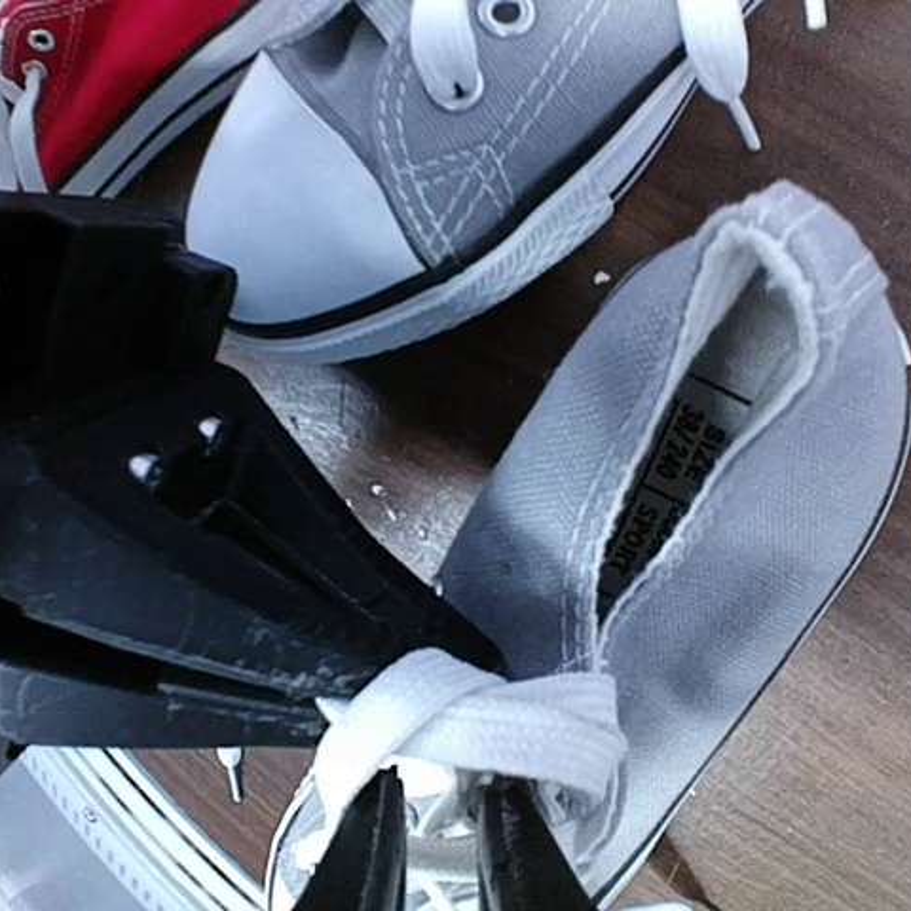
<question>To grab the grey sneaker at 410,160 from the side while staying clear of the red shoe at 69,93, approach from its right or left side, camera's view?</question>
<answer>right</answer>
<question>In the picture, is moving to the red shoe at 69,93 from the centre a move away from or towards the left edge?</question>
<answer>towards</answer>
